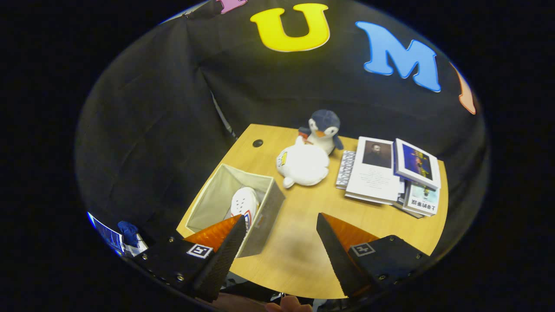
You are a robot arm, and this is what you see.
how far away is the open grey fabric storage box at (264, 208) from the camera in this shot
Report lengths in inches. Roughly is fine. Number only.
13
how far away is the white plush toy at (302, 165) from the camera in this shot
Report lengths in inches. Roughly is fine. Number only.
17
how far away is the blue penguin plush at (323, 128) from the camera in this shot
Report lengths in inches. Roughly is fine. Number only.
16
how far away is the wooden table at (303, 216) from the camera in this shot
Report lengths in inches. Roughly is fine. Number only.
17
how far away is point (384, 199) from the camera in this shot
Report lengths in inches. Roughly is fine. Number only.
12
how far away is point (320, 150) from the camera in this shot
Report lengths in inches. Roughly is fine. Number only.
18
